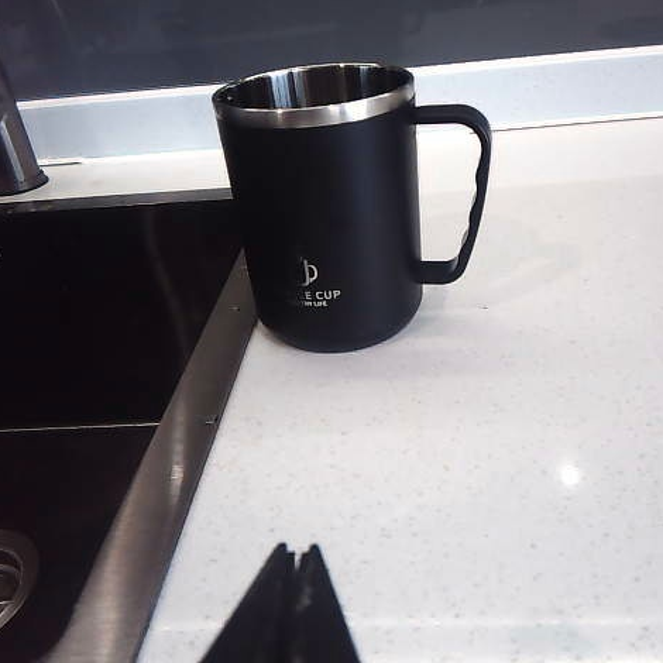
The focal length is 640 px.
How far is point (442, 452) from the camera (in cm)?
23.6
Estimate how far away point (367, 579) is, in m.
0.193
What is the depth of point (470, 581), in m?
0.190
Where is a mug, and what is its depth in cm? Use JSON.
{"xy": [316, 137], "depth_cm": 23.8}
